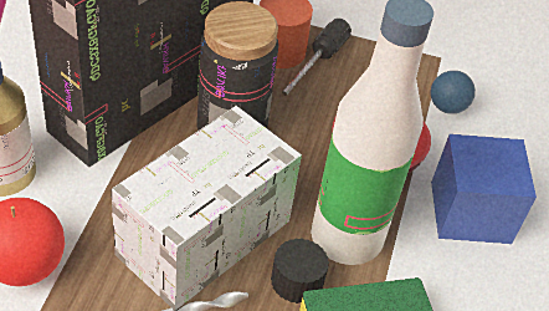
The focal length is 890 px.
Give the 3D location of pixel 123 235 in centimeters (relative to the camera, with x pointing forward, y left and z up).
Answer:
(66.2, 11.3, -6.0)

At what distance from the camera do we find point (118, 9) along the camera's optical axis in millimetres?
664

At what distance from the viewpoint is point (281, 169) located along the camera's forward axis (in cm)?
66.3

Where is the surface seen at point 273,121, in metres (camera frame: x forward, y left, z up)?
(0.812, 0.001, 0.031)

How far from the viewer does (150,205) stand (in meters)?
0.627

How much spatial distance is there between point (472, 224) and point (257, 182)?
190 mm

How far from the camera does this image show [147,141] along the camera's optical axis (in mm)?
780

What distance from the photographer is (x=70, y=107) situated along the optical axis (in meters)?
0.716

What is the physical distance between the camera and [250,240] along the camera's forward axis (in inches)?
27.42

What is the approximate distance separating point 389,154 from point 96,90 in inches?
9.42

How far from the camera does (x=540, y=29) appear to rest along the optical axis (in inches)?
36.89

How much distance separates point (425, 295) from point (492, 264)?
0.287ft

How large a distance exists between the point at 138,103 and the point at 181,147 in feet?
0.350

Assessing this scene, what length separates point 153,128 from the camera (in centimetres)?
79.1
